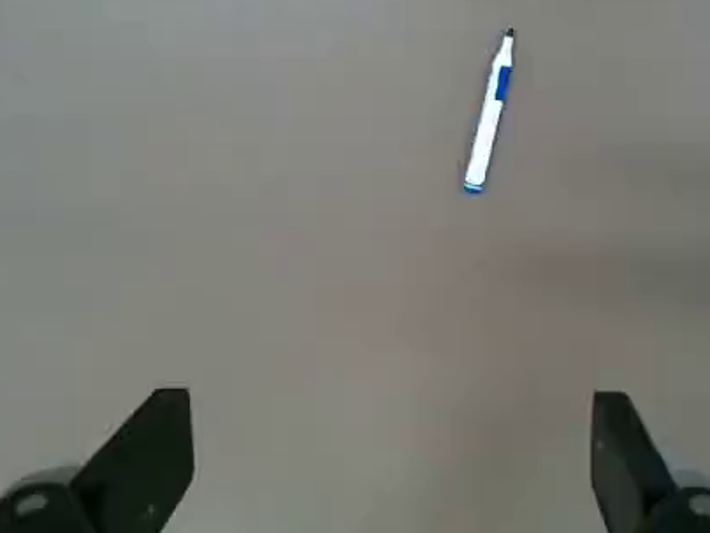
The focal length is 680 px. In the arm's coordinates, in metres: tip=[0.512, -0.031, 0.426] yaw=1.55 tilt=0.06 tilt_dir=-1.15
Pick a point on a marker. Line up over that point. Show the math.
Marker: at (505, 60)
Where the gripper would land: (459, 163)
Error right in the picture ≈ 0.037 m
Error up in the picture ≈ 0.085 m
Picture right, in the arm's axes = (cos(yaw), sin(yaw)) = (cos(1.55), sin(1.55)) = (0.021, 1.000)
Picture up, in the arm's axes = (-sin(yaw), cos(yaw)) = (-1.000, 0.021)
Move = error right × picture right + error up × picture up = 0.037 × (0.021, 1.000) + 0.085 × (-1.000, 0.021) = (-0.084, 0.039) m
Target = tip + move = (0.512, -0.031) + (-0.084, 0.039) = (0.428, 0.008) m
Length of the move = √((-0.084)² + 0.039²) = 0.093 m
Lined up to begin with (within 0.02 m)? 0.093 ≥ 0.02, so no
